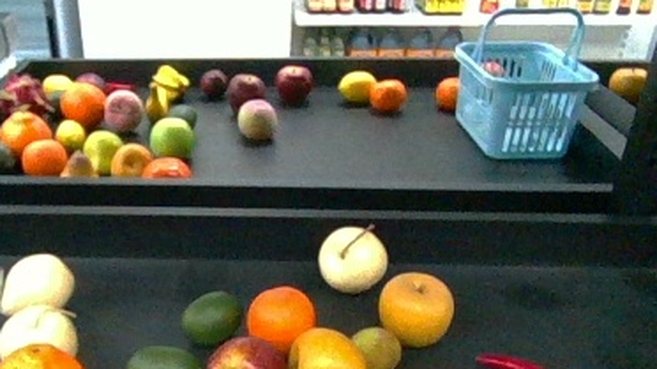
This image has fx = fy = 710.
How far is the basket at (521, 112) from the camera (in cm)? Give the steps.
Physical span: about 29.7 cm
Edges: (460, 83), (597, 83)
Span in the image = 597 - 460 = 137 px
Depth = focal length * physical span / span in the image = 710 * 29.7 / 137 = 153.9 cm
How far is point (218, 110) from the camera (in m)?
1.78
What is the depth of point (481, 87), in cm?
149.0
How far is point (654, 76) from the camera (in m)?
0.95
